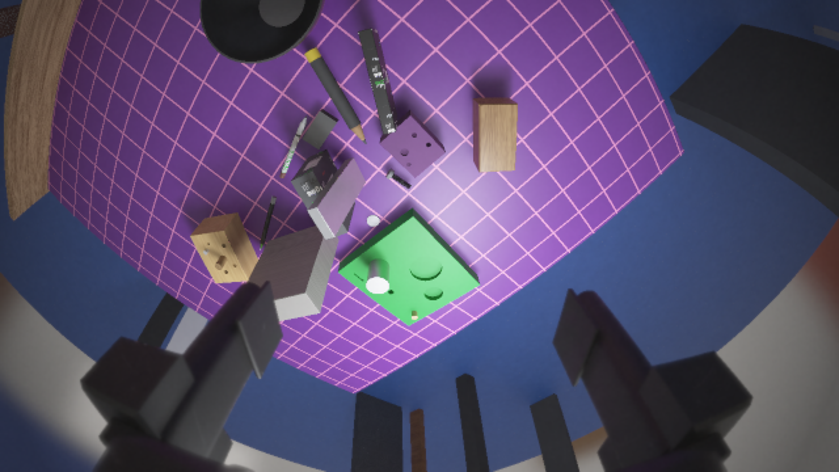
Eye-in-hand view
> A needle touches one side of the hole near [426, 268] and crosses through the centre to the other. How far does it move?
0.054 m
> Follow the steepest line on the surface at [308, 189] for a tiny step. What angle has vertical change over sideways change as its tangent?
0°
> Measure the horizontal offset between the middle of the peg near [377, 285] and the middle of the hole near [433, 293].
0.111 m
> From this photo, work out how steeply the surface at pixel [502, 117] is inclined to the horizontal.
0°
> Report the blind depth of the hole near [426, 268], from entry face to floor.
0.007 m
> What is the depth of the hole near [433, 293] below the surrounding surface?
0.009 m
